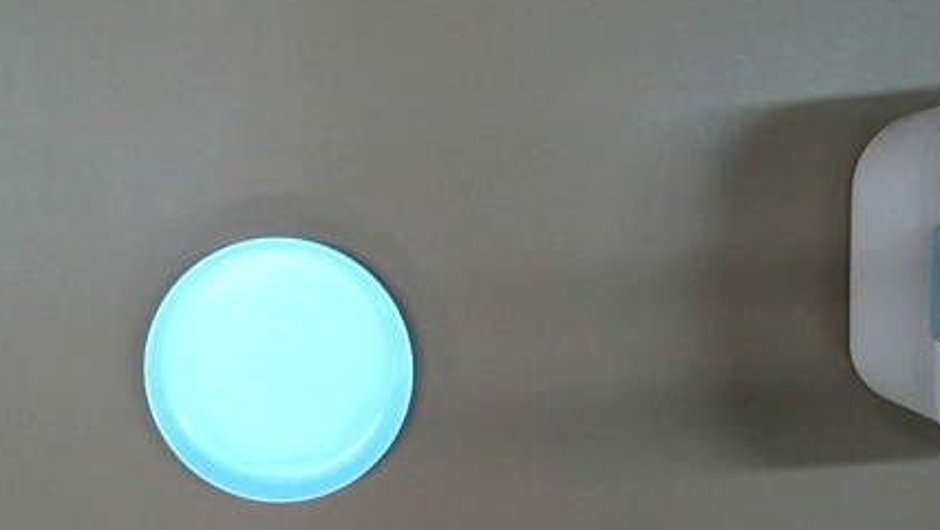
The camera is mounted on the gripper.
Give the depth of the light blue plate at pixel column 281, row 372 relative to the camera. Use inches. 24 in
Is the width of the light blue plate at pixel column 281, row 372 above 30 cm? No
